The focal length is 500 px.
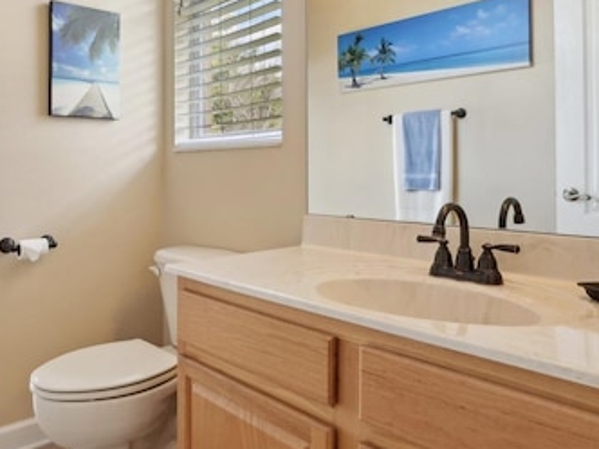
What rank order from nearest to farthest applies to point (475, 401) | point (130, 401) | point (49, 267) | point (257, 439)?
1. point (475, 401)
2. point (257, 439)
3. point (130, 401)
4. point (49, 267)

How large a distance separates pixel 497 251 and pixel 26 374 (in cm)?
168

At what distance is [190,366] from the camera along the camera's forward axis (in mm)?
1329

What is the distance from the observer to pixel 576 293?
118 centimetres

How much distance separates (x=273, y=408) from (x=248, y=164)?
3.24ft

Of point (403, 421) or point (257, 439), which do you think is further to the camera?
point (257, 439)

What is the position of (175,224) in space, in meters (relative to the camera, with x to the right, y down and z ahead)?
(-0.57, 0.00, 2.19)

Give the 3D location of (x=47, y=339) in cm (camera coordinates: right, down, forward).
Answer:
(-100, 46, 188)

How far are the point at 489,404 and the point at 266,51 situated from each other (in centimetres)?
139

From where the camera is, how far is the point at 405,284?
1.29 m

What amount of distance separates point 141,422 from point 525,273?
1178 mm

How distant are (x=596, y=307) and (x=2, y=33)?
192 centimetres

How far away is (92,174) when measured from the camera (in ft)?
6.43

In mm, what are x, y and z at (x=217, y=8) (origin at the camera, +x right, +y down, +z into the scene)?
(-342, -891, 1948)

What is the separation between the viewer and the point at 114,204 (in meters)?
2.06

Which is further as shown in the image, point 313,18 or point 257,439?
point 313,18

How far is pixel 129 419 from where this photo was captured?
5.03 feet

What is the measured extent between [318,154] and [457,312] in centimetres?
67

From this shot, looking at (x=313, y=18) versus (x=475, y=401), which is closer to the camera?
(x=475, y=401)

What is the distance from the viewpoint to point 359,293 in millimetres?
1305

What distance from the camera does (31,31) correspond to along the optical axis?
170 cm

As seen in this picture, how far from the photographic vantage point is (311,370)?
3.46 feet

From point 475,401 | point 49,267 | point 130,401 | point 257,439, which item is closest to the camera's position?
point 475,401
